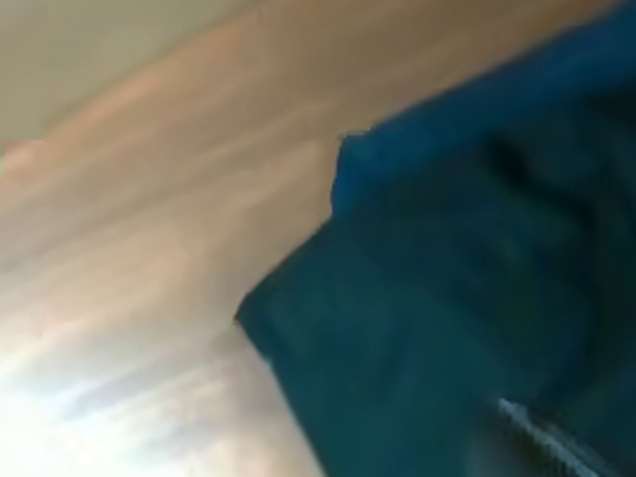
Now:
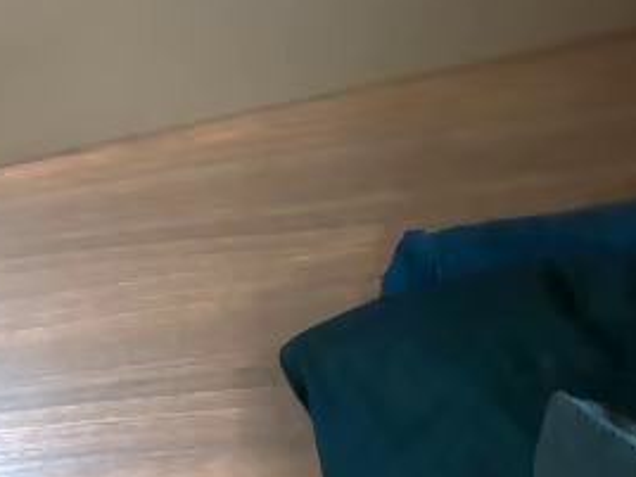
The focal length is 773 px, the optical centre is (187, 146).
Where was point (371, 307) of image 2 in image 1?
[318, 236]
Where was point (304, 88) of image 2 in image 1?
[202, 14]
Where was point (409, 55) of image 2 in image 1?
out of view
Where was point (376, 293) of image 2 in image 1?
[327, 213]
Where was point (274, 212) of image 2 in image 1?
[207, 157]
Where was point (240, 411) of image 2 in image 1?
[225, 383]
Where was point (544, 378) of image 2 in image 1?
[509, 269]
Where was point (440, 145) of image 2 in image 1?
[359, 29]
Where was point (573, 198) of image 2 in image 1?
[513, 41]
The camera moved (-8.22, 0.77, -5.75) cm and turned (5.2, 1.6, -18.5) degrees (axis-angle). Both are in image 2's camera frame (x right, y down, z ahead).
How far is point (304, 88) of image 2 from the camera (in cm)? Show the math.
In image 1: (202, 14)
Lens distortion: small
With the camera's turn undone = (202, 14) rotated by (-5.2, -1.6, 18.5) degrees = (210, 92)
Parallax in x = 210 - 304 = -94 px
Pixels from centre = 210 - 187 = 23 px
Depth = (focal length * move right - pixels from centre * move ahead) / parallax = (773 * (-8.22) - 23 * (-5.75)) / (-94) = (-6354.06 - (-132.25)) / (-94) = -6221.81 / (-94) = 66.2 cm
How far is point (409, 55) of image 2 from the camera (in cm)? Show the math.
In image 1: out of view, so can't triangulate
Depth by eye ~ 63.1 cm
